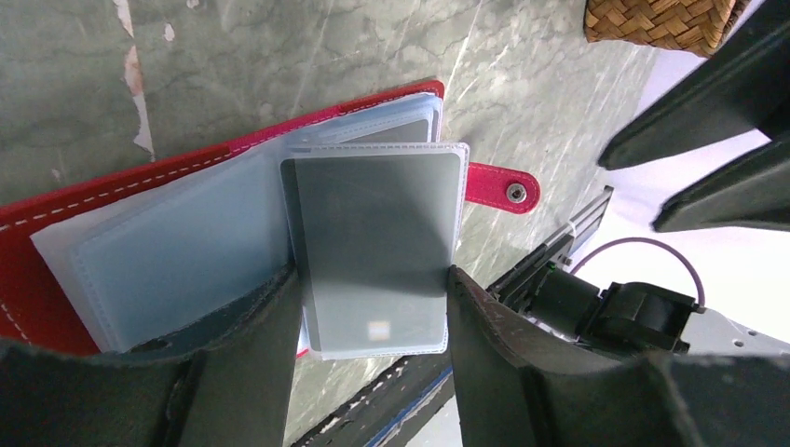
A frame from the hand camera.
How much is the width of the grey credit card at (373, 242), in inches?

2.1

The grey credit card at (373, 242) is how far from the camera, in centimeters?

13.5

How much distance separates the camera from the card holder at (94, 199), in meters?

0.091

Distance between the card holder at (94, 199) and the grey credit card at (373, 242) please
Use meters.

0.076

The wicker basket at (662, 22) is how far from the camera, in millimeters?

240

